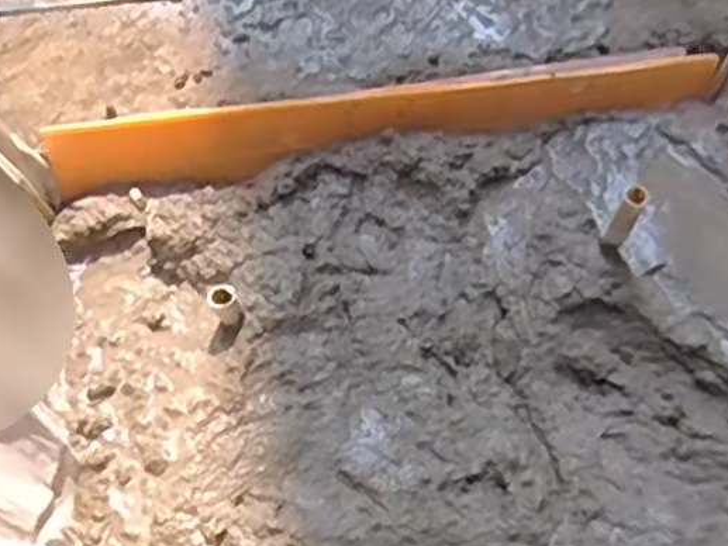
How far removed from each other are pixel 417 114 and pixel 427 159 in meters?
0.041

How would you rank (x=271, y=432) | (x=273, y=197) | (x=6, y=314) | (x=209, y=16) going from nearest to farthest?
(x=6, y=314) < (x=271, y=432) < (x=273, y=197) < (x=209, y=16)

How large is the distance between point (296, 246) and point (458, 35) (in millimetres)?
242

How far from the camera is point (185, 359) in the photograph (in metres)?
0.634

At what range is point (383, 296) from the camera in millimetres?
665

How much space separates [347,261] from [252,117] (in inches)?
5.36

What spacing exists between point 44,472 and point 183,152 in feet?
0.902

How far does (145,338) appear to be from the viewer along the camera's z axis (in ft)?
2.137

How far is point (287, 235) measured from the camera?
67.6cm

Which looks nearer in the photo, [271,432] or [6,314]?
[6,314]

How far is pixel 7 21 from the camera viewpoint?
781mm

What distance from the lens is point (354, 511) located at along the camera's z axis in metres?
0.585

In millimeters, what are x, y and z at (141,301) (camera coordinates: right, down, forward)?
(-165, 21, 676)

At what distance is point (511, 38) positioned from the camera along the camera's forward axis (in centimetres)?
76.1

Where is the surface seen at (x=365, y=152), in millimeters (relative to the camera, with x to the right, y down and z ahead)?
(1, -96, 722)

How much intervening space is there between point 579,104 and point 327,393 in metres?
0.323

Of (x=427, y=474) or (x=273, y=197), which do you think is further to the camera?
(x=273, y=197)

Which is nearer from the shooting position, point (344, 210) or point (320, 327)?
point (320, 327)

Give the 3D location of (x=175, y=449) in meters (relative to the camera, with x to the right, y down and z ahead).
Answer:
(-0.125, 0.117, 0.601)

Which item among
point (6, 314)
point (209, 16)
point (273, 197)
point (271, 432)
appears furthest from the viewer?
point (209, 16)

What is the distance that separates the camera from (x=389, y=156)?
71.2 centimetres

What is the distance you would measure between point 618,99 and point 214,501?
0.453 metres

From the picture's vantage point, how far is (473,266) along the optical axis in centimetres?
68.4
